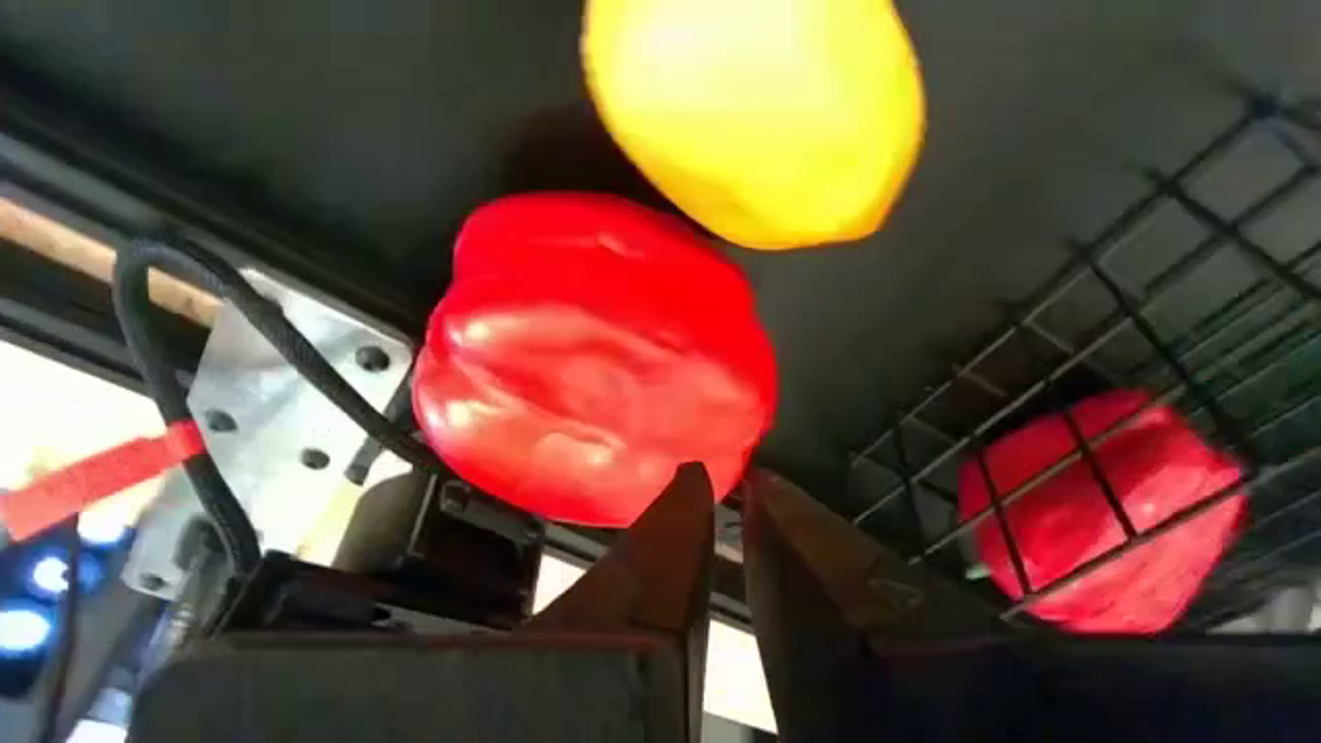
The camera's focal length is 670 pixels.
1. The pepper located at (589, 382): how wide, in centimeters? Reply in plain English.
The breadth of the pepper located at (589, 382) is about 8.4 cm.
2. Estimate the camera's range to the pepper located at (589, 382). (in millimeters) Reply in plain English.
Looking through the camera, the pepper located at (589, 382) is about 150 mm away.
